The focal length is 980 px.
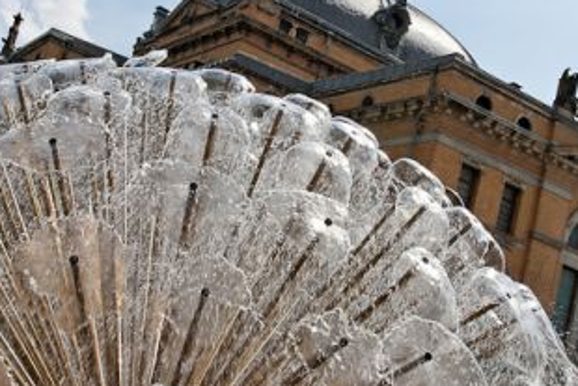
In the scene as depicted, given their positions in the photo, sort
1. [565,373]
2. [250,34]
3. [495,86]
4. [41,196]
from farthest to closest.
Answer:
[250,34]
[495,86]
[565,373]
[41,196]

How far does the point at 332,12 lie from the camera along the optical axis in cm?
4536

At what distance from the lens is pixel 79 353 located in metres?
5.72

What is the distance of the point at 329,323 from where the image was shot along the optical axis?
19.8 feet

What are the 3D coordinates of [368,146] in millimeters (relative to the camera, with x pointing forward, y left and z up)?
(8462, -682, 401)

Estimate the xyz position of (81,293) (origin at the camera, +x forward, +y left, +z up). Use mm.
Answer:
(5809, 1224, -592)

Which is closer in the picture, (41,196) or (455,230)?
(41,196)

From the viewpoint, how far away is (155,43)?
48.9 m

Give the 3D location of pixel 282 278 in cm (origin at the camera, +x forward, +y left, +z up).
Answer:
(636, 4, -55)

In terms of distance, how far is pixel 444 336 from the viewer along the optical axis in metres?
6.24

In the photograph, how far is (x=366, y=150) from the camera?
27.7 feet

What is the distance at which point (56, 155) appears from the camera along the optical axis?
6.62 m

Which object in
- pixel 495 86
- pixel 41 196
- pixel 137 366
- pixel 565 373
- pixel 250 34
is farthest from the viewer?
pixel 250 34

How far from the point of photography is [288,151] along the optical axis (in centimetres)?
732

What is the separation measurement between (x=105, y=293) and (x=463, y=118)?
2451 cm

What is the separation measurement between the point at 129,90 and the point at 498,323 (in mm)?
3436

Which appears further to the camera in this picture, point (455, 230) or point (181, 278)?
point (455, 230)

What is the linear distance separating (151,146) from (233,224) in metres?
1.44

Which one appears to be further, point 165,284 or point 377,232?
point 377,232

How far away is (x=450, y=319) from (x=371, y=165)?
1980 mm

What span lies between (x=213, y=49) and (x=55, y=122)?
35983 mm

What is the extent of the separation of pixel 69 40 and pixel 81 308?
42.6m

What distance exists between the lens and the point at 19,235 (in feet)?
21.2
